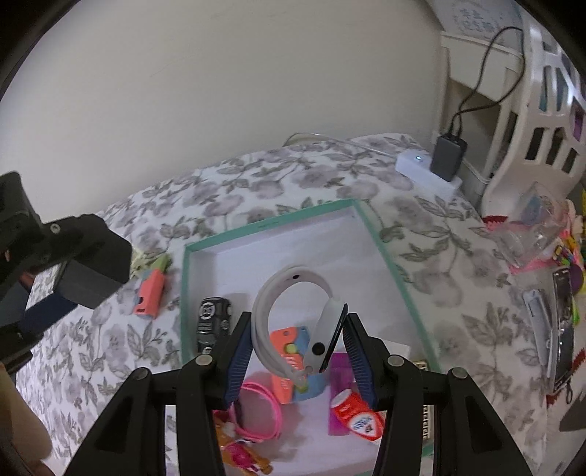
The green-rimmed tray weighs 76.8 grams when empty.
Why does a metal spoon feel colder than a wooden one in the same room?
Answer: Metal conducts heat away from your hand faster than wood does.
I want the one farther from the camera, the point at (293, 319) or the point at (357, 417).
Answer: It's the point at (293, 319).
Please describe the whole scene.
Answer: A shallow tray with a green rim sits on a grey and white cloth with a leaf pattern, against a plain pale wall. Small colourful items lie in the tray, and black gripper fingers reach in from the bottom, holding a pale loop. More objects lie around the tray, including a clear container and a white plastic piece with slots on the right.
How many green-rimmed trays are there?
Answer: There is one green-rimmed tray.
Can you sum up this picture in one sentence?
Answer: A black gripper holds a pale ring-shaped object above a shallow white tray with a green rim, which holds assorted small items and sits on a leaf-patterned cloth.
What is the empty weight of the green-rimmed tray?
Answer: 76.8 grams
